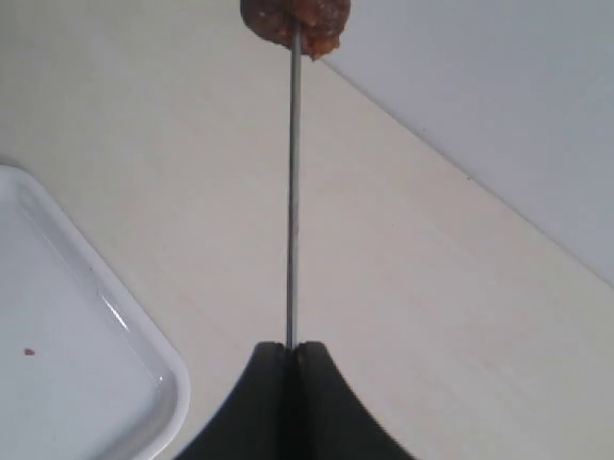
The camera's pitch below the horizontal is 57 deg.
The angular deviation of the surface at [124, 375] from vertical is 89 deg.
